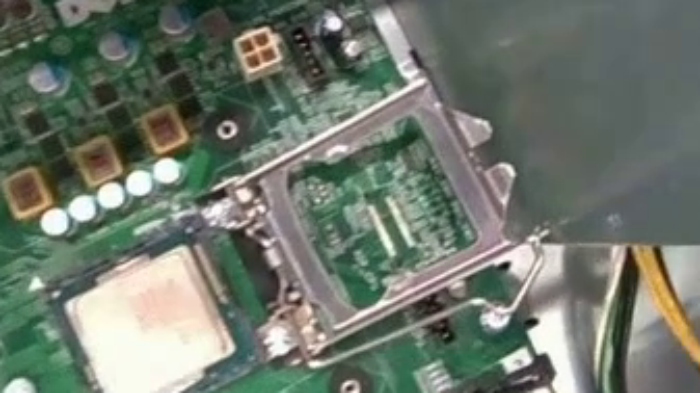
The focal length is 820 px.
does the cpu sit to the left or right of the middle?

left

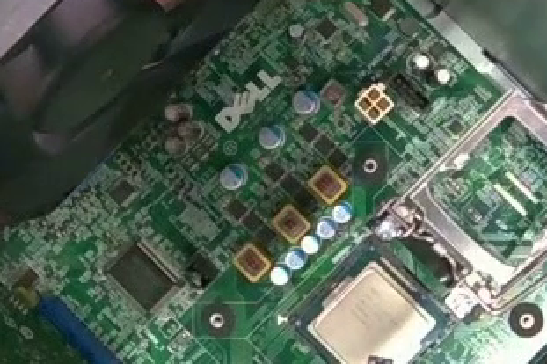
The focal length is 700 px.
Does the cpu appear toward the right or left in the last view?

right

